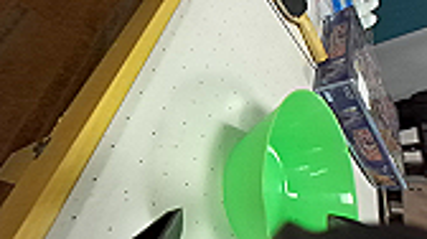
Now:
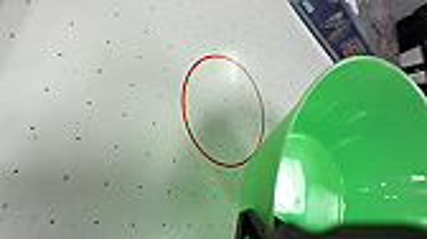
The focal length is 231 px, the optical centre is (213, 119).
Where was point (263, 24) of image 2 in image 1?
hidden
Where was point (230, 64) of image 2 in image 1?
hidden
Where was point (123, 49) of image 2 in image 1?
[194, 132]
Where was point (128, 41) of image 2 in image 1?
[198, 126]
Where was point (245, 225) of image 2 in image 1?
on the gripper
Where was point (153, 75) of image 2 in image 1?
[211, 154]
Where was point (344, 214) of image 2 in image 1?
out of view
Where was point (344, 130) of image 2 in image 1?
hidden
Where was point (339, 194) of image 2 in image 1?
out of view
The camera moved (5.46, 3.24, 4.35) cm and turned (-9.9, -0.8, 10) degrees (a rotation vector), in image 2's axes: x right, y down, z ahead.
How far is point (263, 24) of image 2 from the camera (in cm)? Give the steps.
In image 1: hidden, so can't triangulate
Depth: about 32.5 cm
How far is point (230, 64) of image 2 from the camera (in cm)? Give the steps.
In image 1: hidden, so can't triangulate
Depth: about 26.2 cm
